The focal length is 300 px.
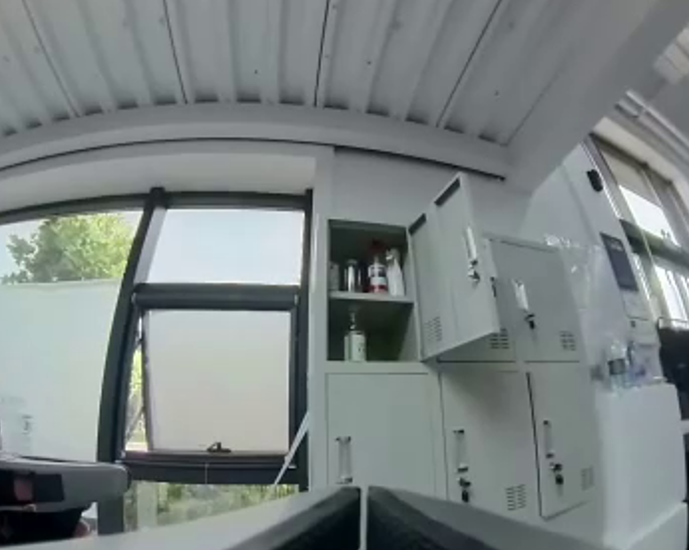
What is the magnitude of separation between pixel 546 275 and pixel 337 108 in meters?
1.427

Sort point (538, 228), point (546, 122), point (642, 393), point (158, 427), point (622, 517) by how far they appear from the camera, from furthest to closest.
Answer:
point (538, 228)
point (546, 122)
point (158, 427)
point (642, 393)
point (622, 517)

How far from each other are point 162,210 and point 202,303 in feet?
2.350

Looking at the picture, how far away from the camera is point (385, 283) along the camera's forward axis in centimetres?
94.6

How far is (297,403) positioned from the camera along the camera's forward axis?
1.258m

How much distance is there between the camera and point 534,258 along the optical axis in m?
0.967

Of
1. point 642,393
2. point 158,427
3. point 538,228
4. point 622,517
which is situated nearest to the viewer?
point 622,517

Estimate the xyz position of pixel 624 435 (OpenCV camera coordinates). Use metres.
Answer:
(0.957, 0.495, 0.684)

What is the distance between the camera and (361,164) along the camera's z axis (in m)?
1.704

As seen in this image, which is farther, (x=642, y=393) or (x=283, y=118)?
(x=283, y=118)

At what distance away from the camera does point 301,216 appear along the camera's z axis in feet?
6.114

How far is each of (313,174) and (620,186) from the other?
3.720m

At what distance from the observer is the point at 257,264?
1.680 metres

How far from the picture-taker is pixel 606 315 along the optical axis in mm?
1005

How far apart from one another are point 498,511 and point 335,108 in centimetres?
197.3

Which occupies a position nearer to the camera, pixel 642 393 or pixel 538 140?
pixel 642 393

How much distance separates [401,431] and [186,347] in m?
1.271

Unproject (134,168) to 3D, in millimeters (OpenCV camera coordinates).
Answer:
(-1192, -653, 1567)

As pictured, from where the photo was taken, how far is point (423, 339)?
0.752 m

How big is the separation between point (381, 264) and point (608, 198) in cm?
254.3

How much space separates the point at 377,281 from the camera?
944mm

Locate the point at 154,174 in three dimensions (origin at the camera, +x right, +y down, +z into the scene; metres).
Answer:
(-1.096, -0.620, 1.629)

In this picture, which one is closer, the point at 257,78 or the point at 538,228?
the point at 257,78
